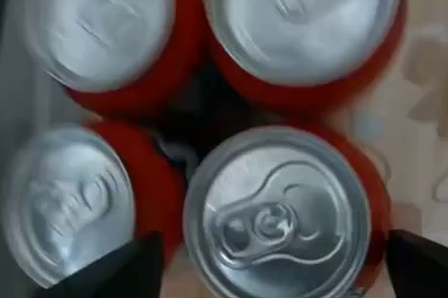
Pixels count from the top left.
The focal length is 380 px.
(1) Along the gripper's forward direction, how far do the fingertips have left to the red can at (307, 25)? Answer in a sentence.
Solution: Measured along the approach axis, the fingertips are short of the red can at (307, 25) by 0.9 centimeters.
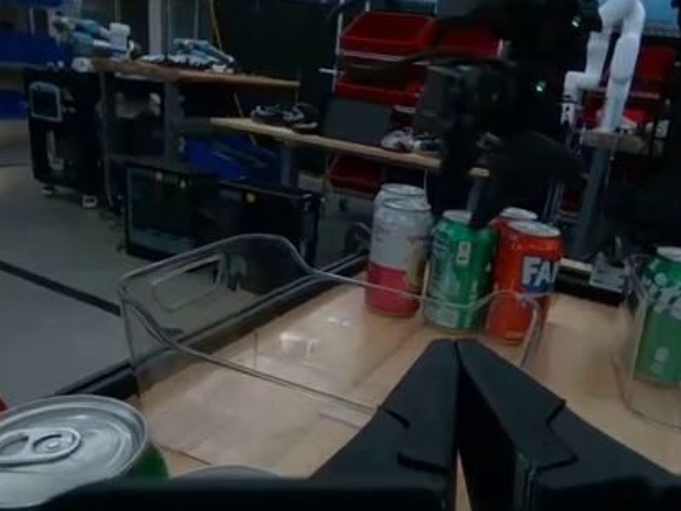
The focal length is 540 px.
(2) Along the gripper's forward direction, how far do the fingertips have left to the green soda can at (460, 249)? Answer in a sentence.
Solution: Measured along the approach axis, the fingertips are short of the green soda can at (460, 249) by 41.4 centimeters.
